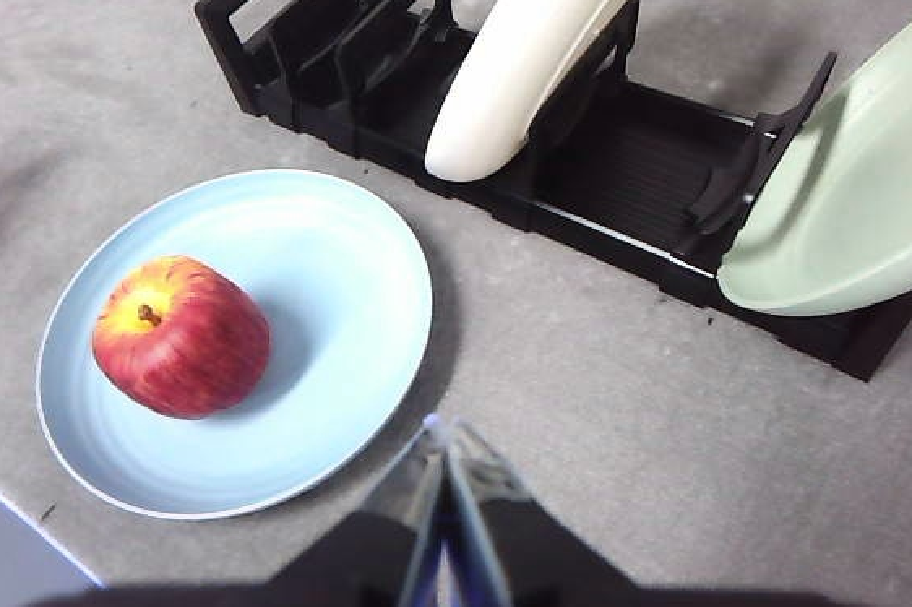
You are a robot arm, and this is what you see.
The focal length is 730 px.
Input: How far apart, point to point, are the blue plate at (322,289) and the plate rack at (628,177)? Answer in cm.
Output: approx. 18.1 cm
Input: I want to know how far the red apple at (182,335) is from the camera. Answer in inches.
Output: approx. 12.2 in
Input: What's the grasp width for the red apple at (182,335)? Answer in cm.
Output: approx. 7.6 cm
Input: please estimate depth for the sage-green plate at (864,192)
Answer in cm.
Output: approx. 33.5 cm
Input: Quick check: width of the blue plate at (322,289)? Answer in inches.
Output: approx. 7.8 in
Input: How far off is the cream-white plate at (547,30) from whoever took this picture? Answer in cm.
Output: approx. 26.6 cm
